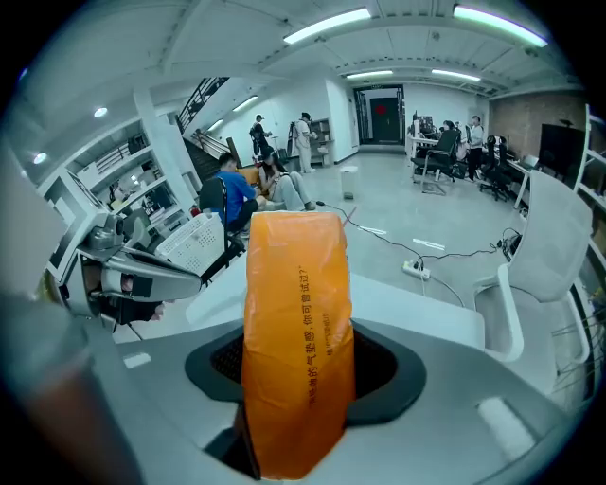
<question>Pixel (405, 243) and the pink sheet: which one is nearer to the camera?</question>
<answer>No pink sheet in view.</answer>
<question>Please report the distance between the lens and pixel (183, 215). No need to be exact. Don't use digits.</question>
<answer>Five feet.</answer>
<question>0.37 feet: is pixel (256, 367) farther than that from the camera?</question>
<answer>No.</answer>
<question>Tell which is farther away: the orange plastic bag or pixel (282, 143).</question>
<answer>Pixel (282, 143).</answer>
